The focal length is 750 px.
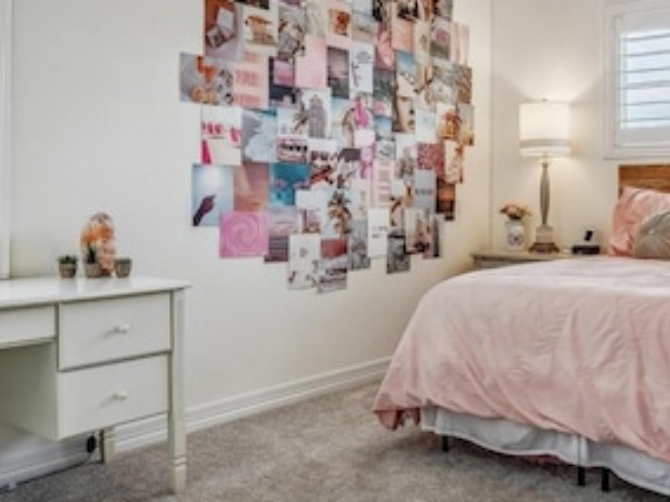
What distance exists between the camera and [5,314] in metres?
2.32

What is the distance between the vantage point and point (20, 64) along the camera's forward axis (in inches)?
113

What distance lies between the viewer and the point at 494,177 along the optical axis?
5.12 m

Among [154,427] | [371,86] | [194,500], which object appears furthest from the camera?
[371,86]

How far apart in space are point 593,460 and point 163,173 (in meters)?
2.07

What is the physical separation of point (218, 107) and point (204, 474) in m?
1.57

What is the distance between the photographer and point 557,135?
455cm

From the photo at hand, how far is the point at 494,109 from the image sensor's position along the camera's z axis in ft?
16.7

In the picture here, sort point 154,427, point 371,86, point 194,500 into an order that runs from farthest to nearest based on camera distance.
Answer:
point 371,86
point 154,427
point 194,500

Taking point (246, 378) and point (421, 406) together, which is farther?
point (246, 378)

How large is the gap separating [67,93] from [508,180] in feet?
9.80

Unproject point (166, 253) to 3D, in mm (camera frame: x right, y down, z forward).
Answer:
(-692, 4, 3343)

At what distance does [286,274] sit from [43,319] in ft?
5.06

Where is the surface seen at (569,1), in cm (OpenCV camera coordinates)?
(154, -165, 467)

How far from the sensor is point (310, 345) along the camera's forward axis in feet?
13.0

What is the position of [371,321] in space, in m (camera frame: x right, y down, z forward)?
(0.22, 0.40, 4.27)

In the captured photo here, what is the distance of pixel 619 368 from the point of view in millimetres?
2326

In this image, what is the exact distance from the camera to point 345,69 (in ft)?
13.1

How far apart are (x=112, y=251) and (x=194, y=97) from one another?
35.8 inches

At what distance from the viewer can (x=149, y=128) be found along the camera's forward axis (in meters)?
3.24

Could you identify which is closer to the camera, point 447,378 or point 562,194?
point 447,378

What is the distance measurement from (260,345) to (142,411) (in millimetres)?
1113
